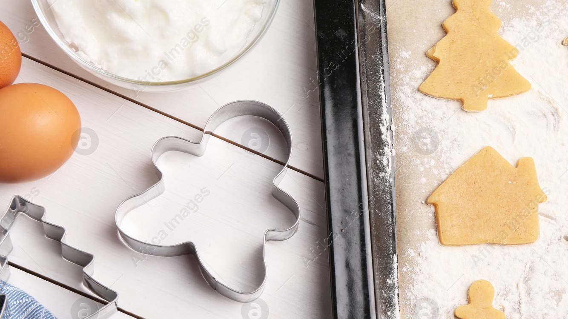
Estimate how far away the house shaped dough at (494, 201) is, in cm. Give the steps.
Edge pixels: (427, 198), (546, 198)
Actual span parallel to the image plane ≈ 6.0 cm
Apparent span = 546 − 427 = 119 px
Focal length ≈ 1260 px
Depth = focal length × actual span ÷ apparent span = 1260 × 6.0 ÷ 119 = 63.5 cm
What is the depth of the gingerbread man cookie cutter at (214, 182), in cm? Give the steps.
Edge pixels: (253, 100), (165, 257)
Actual span parallel to the image plane ≈ 8.8 cm
Apparent span = √((253 − 165)² + (257 − 100)²) = 180 px
Depth = focal length × actual span ÷ apparent span = 1260 × 8.8 ÷ 180 = 61.6 cm
